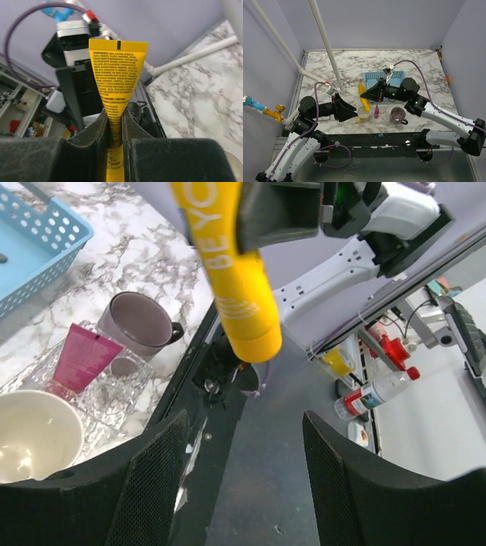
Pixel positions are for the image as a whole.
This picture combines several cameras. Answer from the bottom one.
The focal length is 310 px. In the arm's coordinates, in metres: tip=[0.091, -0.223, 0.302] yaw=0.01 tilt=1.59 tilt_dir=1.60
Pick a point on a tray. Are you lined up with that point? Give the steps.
Tray: at (120, 401)
Where the gripper would land if lowered vertically: (59, 541)
Gap right in the picture ~ 0.009 m
Gap up in the picture ~ 0.180 m
Picture right, in the arm's axes = (cos(yaw), sin(yaw)) = (cos(0.01), sin(0.01)) = (1.000, 0.010)
Picture up, in the arm's axes = (-sin(yaw), cos(yaw)) = (-0.010, 1.000)
Move = gap right * picture right + gap up * picture up = 0.009 * (1.000, 0.010) + 0.180 * (-0.010, 1.000) = (0.007, 0.180) m
New position = tip + move = (0.091, -0.223) + (0.007, 0.180) = (0.098, -0.043) m
Distance to move = sqrt(0.007**2 + 0.180**2) = 0.180 m
Lined up (within 0.02 m)? 0.180 >= 0.02, so no
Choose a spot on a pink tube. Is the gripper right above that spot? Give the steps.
Pink tube: at (79, 358)
Where the gripper would land if lowered vertically: (59, 541)
Gap right in the picture ~ -0.067 m (measured in the arm's xy plane; from this camera angle, the point appears right of the landing spot)
Gap up in the picture ~ 0.125 m
Picture right, in the arm's axes = (cos(yaw), sin(yaw)) = (cos(0.01), sin(0.01)) = (1.000, 0.010)
Picture up, in the arm's axes = (-sin(yaw), cos(yaw)) = (-0.010, 1.000)
Move = gap right * picture right + gap up * picture up = -0.067 * (1.000, 0.010) + 0.125 * (-0.010, 1.000) = (-0.068, 0.124) m
New position = tip + move = (0.091, -0.223) + (-0.068, 0.124) = (0.023, -0.099) m
Distance to move = sqrt((-0.068)**2 + 0.124**2) = 0.141 m
Lined up (within 0.02 m)? 0.141 >= 0.02, so no
